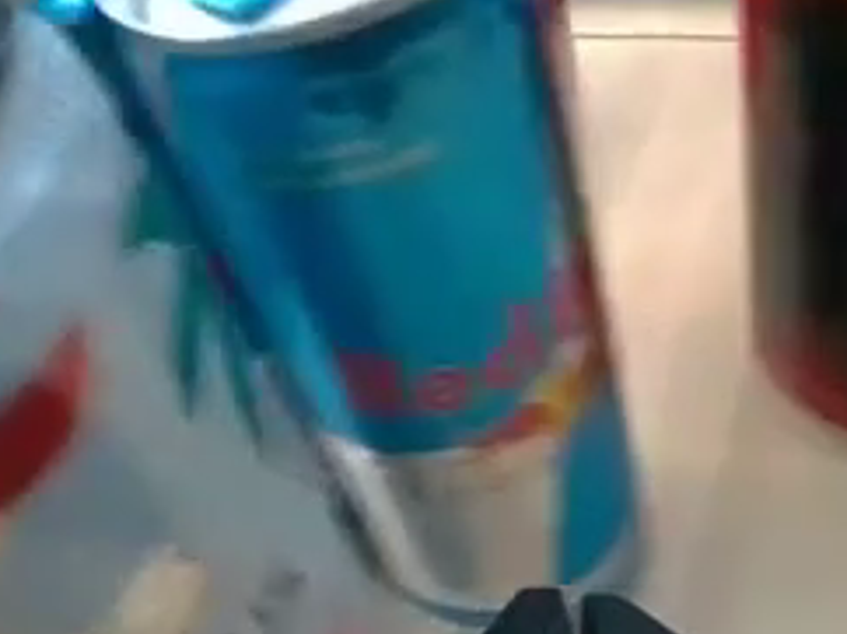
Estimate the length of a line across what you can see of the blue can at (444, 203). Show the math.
Physical size ≈ 4.7 cm
Edge pixels: (213, 241), (575, 182)
Size in the image = sqrt((575 - 213)^2 + (241 - 182)^2) = 367 px
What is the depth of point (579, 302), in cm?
15.9
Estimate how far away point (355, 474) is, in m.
0.18
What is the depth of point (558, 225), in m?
0.15
